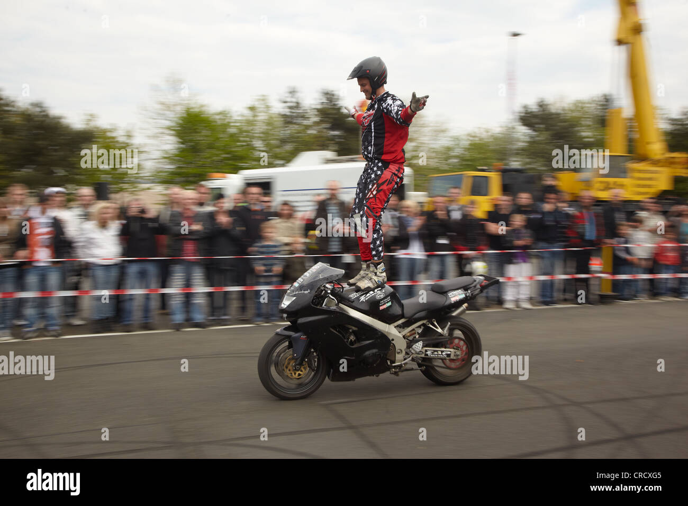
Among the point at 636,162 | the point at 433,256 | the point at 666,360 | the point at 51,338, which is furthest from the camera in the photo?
the point at 636,162

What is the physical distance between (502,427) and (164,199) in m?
25.2

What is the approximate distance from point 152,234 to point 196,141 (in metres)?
24.6

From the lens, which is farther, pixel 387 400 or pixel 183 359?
pixel 183 359

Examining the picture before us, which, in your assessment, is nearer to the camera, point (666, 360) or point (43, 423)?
point (43, 423)

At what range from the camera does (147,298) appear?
8930 millimetres

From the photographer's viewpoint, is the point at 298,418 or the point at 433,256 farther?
the point at 433,256

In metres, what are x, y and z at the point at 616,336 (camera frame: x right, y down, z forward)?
(3.55, 1.09, 8.16)

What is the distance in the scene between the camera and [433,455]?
402 centimetres

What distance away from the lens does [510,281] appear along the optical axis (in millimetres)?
10664

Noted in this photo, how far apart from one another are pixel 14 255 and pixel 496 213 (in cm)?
760

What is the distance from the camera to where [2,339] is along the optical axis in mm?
8070

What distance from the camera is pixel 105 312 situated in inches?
344

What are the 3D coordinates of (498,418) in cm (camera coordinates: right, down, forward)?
(118, 127, 479)

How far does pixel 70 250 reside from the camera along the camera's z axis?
8844 mm

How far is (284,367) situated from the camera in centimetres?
529

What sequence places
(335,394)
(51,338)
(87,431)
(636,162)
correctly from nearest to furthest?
(87,431), (335,394), (51,338), (636,162)

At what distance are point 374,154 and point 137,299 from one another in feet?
16.9

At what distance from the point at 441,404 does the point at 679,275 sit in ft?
28.6

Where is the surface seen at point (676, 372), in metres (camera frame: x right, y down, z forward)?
(3.32, 1.19, 6.26)

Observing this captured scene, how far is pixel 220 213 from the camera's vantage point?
372 inches

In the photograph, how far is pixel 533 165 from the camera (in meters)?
46.3

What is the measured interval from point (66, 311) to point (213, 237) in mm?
2342
